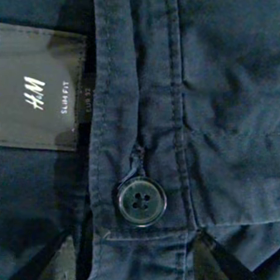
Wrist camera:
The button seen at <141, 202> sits 1.5 cm from the gripper's fingertips.
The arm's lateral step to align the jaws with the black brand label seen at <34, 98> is 3.4 cm left.
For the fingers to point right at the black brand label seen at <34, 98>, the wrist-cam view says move up.
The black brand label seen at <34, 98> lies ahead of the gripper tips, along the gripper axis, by 1.9 cm.
